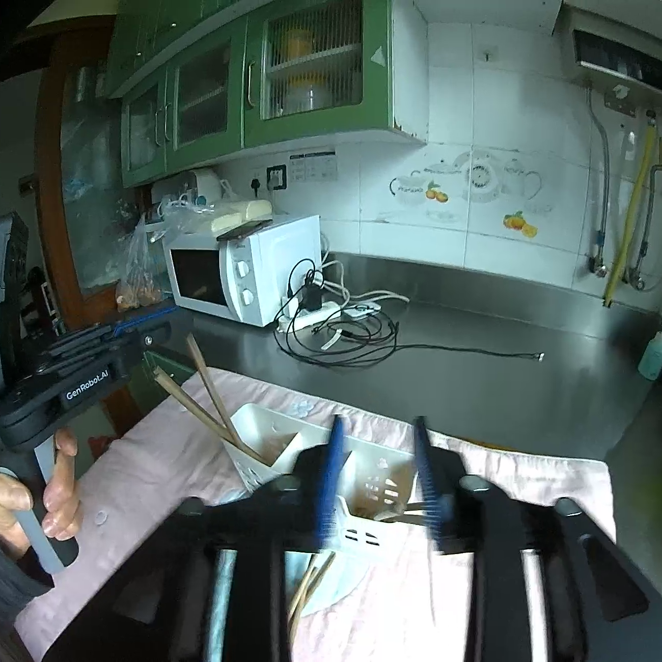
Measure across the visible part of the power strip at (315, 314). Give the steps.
True size: about 17.5 cm
Opposite edges: (279, 327), (340, 306)
Apparent size = sqrt((340 - 279)^2 + (327 - 306)^2) = 65 px
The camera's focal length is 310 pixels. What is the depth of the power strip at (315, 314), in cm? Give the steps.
Distance from the camera = focal length * true size / apparent size = 310 * 17.5 / 65 = 83.5 cm
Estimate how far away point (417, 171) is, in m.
0.779
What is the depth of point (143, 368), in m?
0.863
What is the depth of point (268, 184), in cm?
95.2
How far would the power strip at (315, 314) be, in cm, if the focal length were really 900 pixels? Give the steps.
Distance from the camera = focal length * true size / apparent size = 900 * 17.5 / 65 = 242.3 cm
